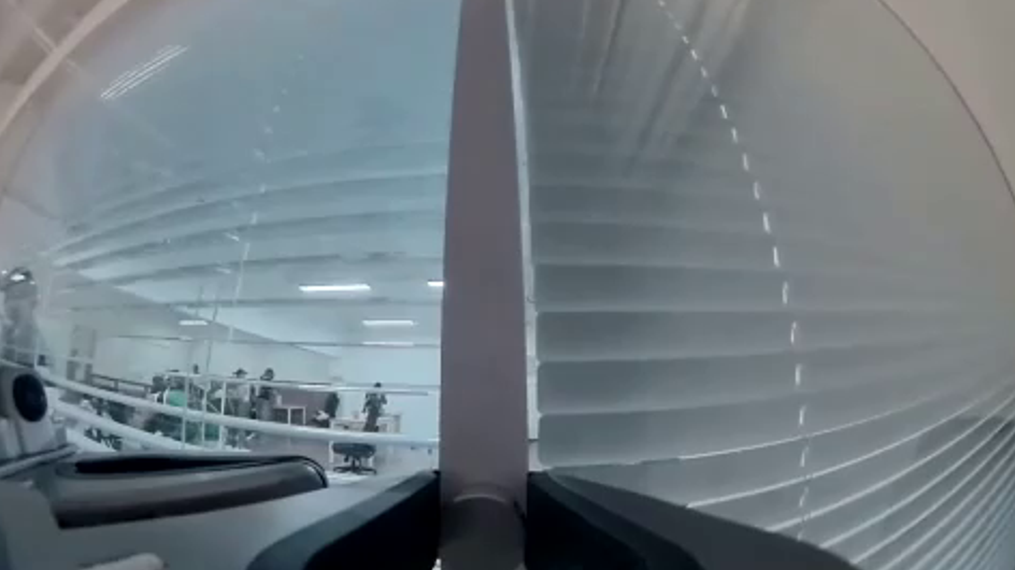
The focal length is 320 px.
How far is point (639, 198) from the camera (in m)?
0.17
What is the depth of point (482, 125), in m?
0.13
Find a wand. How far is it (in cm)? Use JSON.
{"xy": [484, 203], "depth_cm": 12.4}
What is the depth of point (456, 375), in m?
0.11
